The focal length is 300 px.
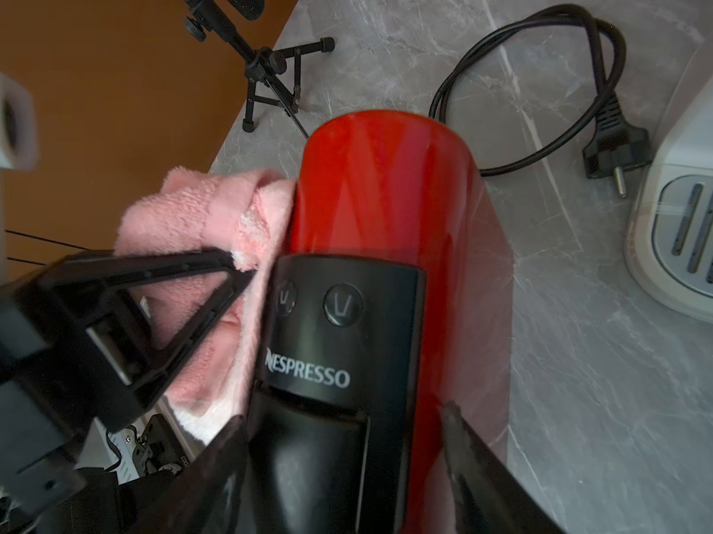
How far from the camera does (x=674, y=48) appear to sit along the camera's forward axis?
0.798 feet

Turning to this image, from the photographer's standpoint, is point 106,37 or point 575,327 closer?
point 575,327

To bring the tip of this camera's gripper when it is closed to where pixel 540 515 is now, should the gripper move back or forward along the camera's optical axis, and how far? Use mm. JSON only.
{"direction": "back", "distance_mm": 34}

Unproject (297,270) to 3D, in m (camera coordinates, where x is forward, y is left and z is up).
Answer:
(0.103, 0.021, -0.001)

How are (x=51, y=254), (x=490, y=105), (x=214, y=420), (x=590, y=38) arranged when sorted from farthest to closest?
(x=51, y=254) → (x=490, y=105) → (x=590, y=38) → (x=214, y=420)

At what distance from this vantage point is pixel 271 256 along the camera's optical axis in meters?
0.119

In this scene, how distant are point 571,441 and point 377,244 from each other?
8.83 inches

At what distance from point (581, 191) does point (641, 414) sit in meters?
0.155

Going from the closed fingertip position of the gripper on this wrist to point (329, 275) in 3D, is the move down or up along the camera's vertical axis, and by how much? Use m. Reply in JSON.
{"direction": "up", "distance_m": 0.046}

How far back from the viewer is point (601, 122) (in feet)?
0.754

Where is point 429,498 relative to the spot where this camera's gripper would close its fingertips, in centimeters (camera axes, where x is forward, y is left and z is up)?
(0.0, -2.6, -1.9)

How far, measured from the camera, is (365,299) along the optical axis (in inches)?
3.64

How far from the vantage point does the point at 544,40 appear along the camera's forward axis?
29.2cm

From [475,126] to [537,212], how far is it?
0.105 metres

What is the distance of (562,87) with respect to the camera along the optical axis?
0.903 feet

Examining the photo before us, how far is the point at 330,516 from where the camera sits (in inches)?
3.23

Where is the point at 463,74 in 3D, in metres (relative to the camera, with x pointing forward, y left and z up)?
(0.322, -0.114, 0.194)

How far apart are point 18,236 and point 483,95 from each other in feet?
1.963

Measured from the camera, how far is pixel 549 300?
0.802 ft

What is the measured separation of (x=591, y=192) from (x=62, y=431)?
34.1 cm

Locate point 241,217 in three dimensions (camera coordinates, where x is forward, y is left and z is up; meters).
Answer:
(0.131, 0.051, 0.021)

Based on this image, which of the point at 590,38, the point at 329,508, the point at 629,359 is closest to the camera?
the point at 329,508

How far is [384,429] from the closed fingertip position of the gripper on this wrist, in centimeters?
1.5

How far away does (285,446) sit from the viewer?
3.43 inches

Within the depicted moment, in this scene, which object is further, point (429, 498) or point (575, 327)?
point (575, 327)

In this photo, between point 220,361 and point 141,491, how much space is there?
1.034 ft

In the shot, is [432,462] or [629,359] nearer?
[432,462]
